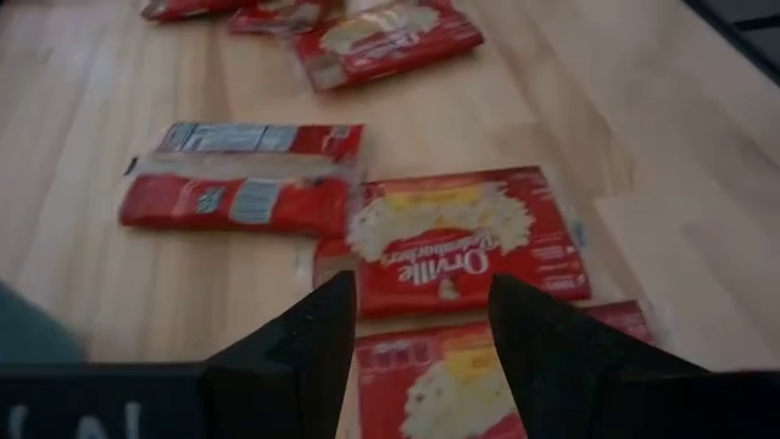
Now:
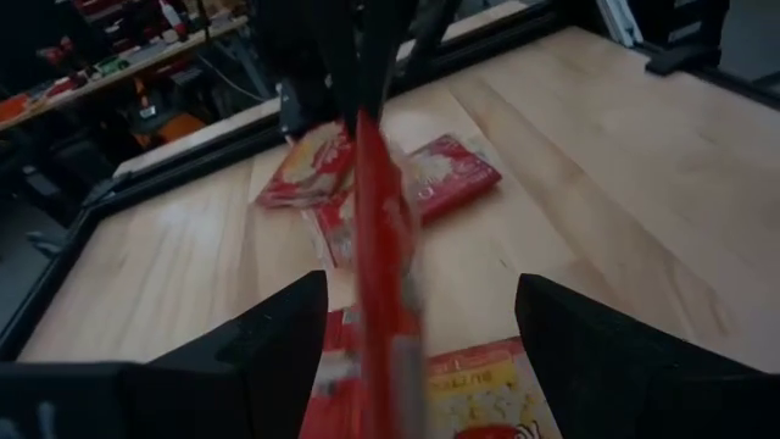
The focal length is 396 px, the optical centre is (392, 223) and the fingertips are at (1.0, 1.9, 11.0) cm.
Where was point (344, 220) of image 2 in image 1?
[326, 50]
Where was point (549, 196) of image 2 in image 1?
[521, 68]
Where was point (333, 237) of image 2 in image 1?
[313, 64]
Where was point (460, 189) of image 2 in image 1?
[443, 44]
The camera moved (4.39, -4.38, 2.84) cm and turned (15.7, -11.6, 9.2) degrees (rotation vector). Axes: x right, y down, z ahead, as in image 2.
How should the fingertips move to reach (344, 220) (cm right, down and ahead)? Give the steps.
Match in image 1: (326, 50)
Lens distortion: small
Without the rotation = (326, 50) rotated by (-15.7, 11.6, -9.2) degrees = (393, 175)
Parallax in x = 393 - 344 = 49 px
Pixels from centre = 393 - 392 = 1 px
Depth = (focal length × move right - pixels from centre × move ahead) / parallax = (396 × 4.39 - 1 × 2.84) / 49 = (1738.44 - 2.84) / 49 = 1735.6 / 49 = 35.4 cm
Right of the camera = (x - centre x) × depth / focal length = (344 - 392) × 35.4 / 396 = -4.3 cm
Down from the camera = (y - centre y) × depth / focal length = (220 - 223) × 35.4 / 396 = -0.3 cm
Offset = (right, down, depth) - fingertips = (-4.3, -0.3, 35.4) - (1.0, 1.9, 11.0) = (-5.3, -2.2, 24.4) cm
Between the fingers? no
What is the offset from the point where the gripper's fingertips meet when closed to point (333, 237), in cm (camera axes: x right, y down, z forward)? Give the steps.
Match in image 1: (313, 64)
Lens distortion: small
Without the rotation = (313, 64) rotated by (-15.7, 11.6, -9.2) degrees = (383, 189)
Parallax in x = 383 - 333 = 50 px
Pixels from centre = 383 - 392 = -9 px
Depth = (focal length × move right - pixels from centre × move ahead) / parallax = (396 × 4.39 - (-9) × 2.84) / 50 = (1738.44 - (-25.56)) / 50 = 1764 / 50 = 35.3 cm
Right of the camera = (x - centre x) × depth / focal length = (333 - 392) × 35.3 / 396 = -5.3 cm
Down from the camera = (y - centre y) × depth / focal length = (237 - 223) × 35.3 / 396 = 1.2 cm
Offset = (right, down, depth) - fingertips = (-5.3, 1.2, 35.3) - (1.0, 1.9, 11.0) = (-6.3, -0.7, 24.3) cm
Between the fingers? no
